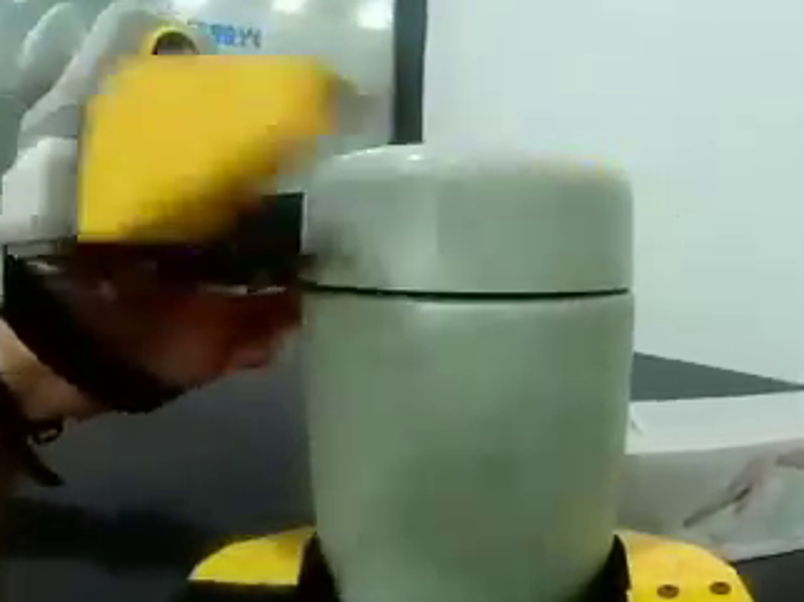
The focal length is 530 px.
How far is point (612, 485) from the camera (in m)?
0.085
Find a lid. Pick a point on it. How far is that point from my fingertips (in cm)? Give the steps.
Where the fingertips would meet: pixel (519, 510), depth ≈ 12.8 cm
Lid: pixel (403, 218), depth ≈ 6.8 cm
Ahead = object depth − fingertip depth = 6.8 − 12.8 = -6.0 cm
Right of the fingertips ≈ -2.1 cm
Down from the fingertips ≈ -6.5 cm
Total distance = √(ahead² + right² + down²) = √((-6.0)² + (-2.1)² + (-6.5)²) = 9.1 cm
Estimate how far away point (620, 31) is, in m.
0.649
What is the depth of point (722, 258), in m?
0.581
